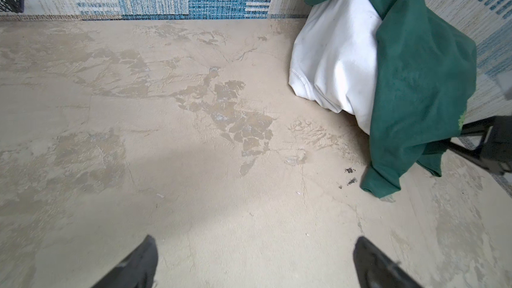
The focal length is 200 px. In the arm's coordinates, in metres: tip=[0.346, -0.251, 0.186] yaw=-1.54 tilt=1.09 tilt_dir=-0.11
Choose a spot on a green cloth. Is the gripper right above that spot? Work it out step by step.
Green cloth: at (425, 52)
Going straight down, the gripper lands at: (214, 266)
Gap right in the picture: about 0.284 m
Gap up in the picture: about 0.258 m
Picture right, in the arm's axes = (cos(yaw), sin(yaw)) = (cos(-1.54), sin(-1.54)) = (0.031, -1.000)
Picture up, in the arm's axes = (-sin(yaw), cos(yaw)) = (1.000, 0.031)
Move = gap right * picture right + gap up * picture up = 0.284 * (0.031, -1.000) + 0.258 * (1.000, 0.031) = (0.267, -0.276) m
Target = tip + move = (0.346, -0.251) + (0.267, -0.276) = (0.613, -0.527) m
Length of the move = sqrt(0.267^2 + (-0.276)^2) = 0.384 m
Lined up (within 0.02 m)? 0.384 >= 0.02, so no
